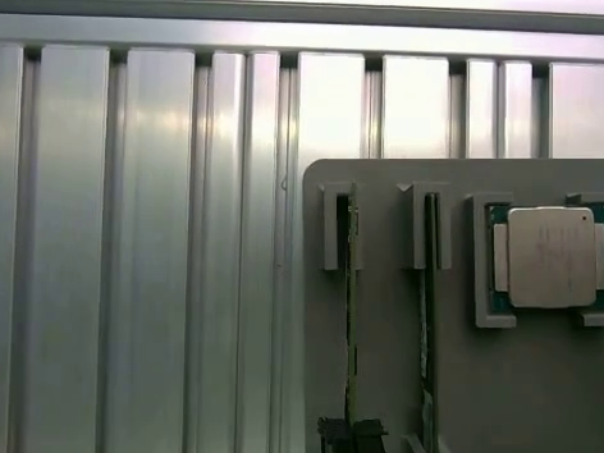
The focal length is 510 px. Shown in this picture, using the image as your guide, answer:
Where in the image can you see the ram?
[349, 305]

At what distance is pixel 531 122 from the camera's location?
0.24m

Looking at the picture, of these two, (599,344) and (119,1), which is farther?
(119,1)

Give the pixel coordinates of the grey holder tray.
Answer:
(532,381)

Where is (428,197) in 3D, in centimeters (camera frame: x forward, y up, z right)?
(20.2, 1.2, 5.1)

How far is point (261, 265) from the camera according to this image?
0.23 meters

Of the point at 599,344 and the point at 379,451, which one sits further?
the point at 599,344

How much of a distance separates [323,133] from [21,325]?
16.4 centimetres

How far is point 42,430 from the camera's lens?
0.750 feet

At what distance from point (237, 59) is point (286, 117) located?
0.04 meters

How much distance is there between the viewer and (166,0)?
0.24m

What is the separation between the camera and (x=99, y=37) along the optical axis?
0.24 meters

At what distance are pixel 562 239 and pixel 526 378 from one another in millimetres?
64

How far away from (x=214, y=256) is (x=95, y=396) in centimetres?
8.3

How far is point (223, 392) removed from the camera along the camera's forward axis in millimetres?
229

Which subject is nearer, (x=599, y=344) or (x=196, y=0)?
(x=599, y=344)

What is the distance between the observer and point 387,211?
225mm

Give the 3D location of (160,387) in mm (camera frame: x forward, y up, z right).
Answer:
(229, -73, -64)

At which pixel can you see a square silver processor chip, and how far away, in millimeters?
[552, 257], 209 millimeters

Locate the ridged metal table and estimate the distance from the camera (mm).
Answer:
(111,255), 235 mm

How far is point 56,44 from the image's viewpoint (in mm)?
243
